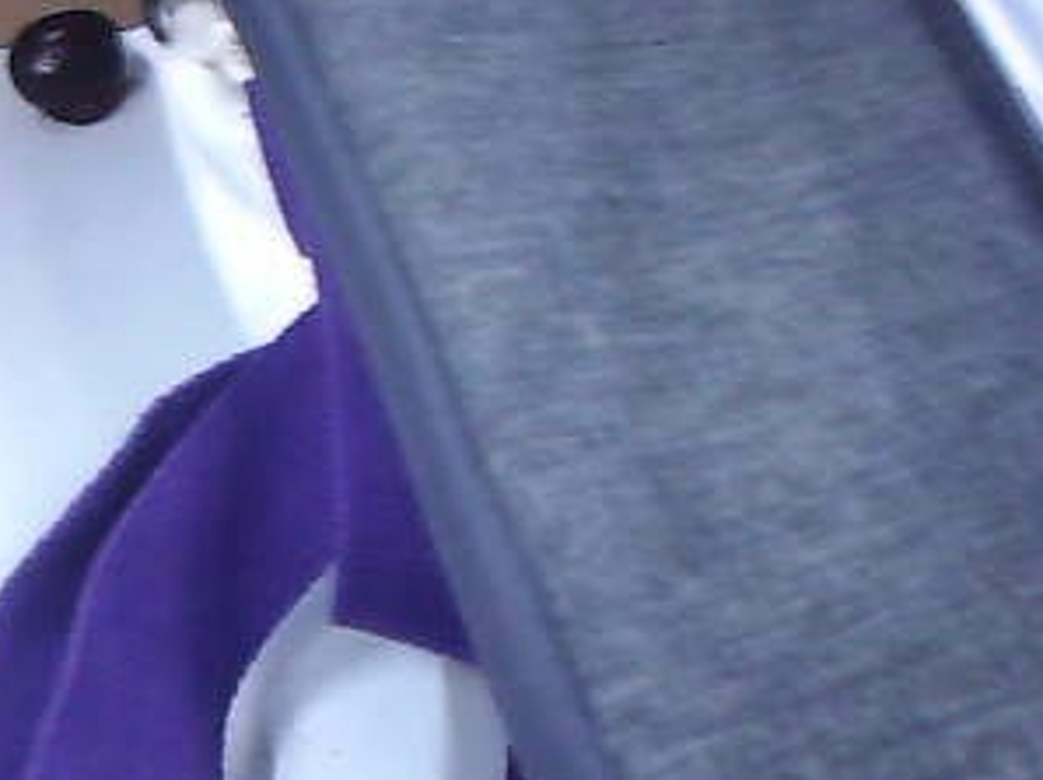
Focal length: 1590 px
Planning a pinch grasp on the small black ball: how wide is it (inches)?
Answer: 1.2 in
